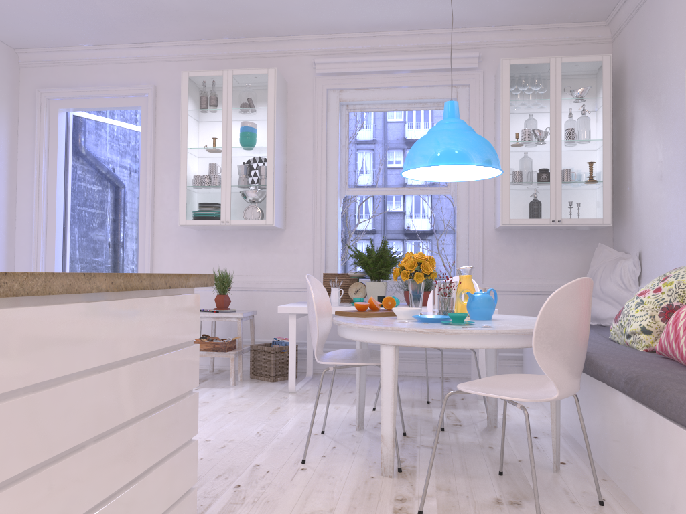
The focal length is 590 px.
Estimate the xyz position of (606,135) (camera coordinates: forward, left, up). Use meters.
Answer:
(4.51, -2.00, 0.92)

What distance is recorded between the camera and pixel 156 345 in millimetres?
1632

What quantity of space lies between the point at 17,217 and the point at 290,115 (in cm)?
276

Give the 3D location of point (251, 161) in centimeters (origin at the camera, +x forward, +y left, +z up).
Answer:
(488, 75, 78)

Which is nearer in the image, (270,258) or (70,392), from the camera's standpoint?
(70,392)

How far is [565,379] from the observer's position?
1.98m

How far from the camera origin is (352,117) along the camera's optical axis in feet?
17.5

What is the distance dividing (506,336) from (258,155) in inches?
120

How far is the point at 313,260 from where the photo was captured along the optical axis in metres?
5.17

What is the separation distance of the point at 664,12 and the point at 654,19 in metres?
0.18

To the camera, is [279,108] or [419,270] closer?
[419,270]

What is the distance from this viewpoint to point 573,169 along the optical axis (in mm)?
4531

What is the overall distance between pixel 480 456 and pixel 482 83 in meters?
3.32

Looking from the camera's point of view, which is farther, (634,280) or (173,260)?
(173,260)

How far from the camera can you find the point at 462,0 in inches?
177

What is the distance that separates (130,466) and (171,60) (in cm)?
468

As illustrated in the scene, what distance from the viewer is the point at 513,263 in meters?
4.96

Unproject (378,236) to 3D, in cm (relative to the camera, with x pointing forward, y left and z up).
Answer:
(847, -50, 29)

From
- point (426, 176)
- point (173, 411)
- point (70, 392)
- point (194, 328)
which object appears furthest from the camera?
point (426, 176)

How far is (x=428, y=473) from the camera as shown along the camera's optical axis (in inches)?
82.5

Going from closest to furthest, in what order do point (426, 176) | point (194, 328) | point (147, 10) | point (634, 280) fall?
point (194, 328), point (426, 176), point (634, 280), point (147, 10)

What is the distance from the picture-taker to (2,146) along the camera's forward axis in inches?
213

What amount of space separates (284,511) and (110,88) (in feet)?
15.0
